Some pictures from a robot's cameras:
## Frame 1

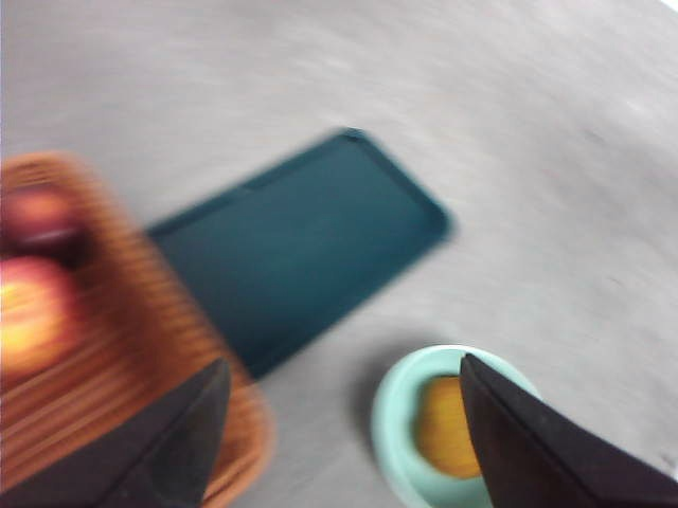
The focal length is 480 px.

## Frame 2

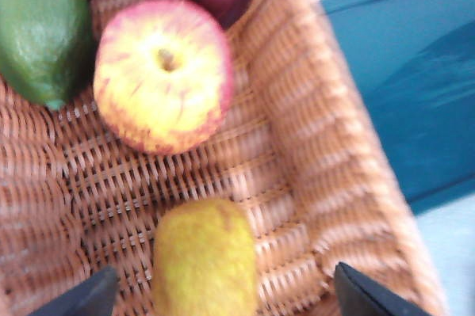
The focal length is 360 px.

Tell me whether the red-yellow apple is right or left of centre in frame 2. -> left
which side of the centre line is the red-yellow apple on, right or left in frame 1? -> left
